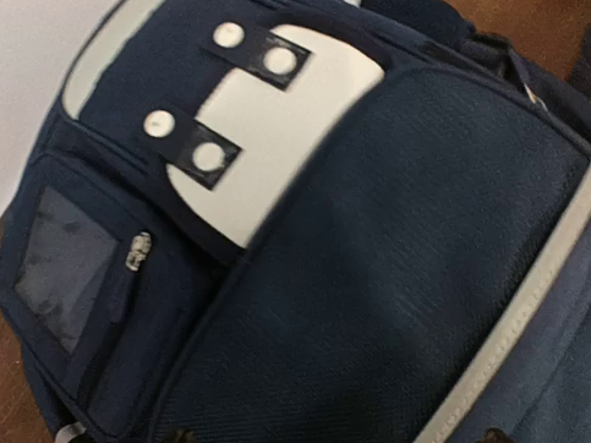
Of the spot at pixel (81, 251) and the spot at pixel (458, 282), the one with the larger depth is the spot at pixel (81, 251).
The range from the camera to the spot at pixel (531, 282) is 13 cm.
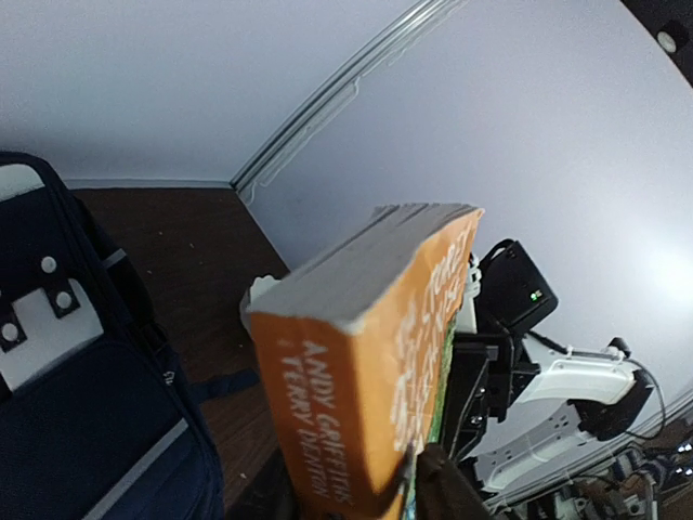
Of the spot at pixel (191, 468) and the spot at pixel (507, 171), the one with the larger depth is the spot at pixel (507, 171).
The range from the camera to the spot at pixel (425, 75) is 67 cm.
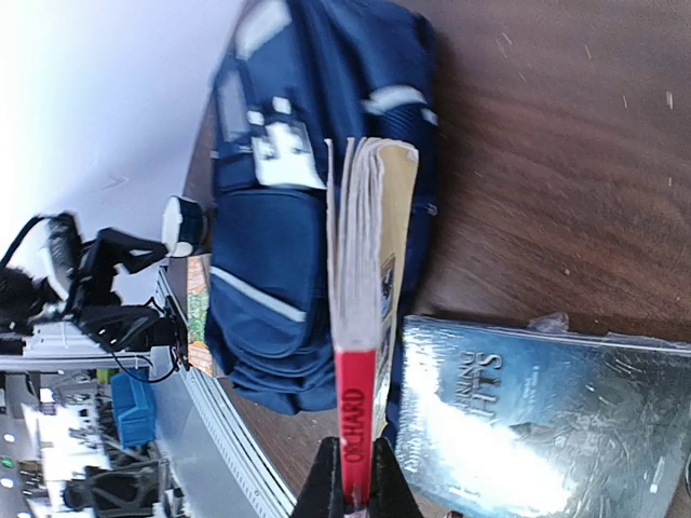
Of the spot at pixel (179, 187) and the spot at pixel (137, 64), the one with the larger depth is the spot at pixel (179, 187).
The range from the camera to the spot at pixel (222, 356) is 42 cm.
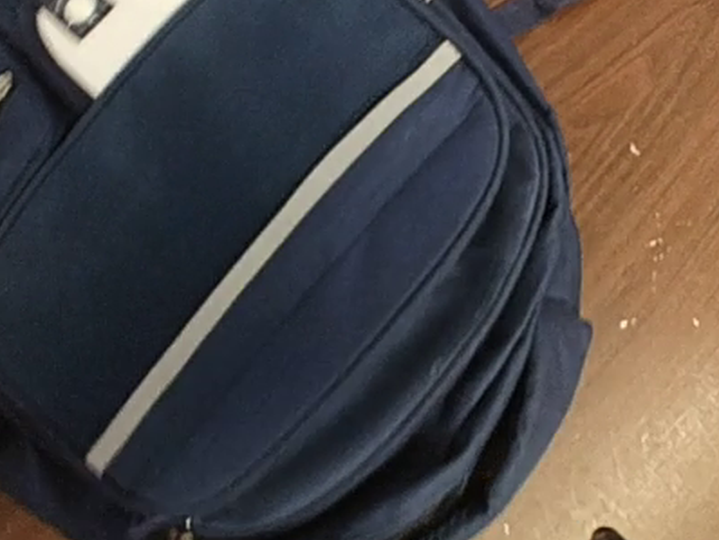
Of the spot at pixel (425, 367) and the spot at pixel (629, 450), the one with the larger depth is the spot at pixel (629, 450).
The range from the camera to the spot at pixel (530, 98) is 28 cm.
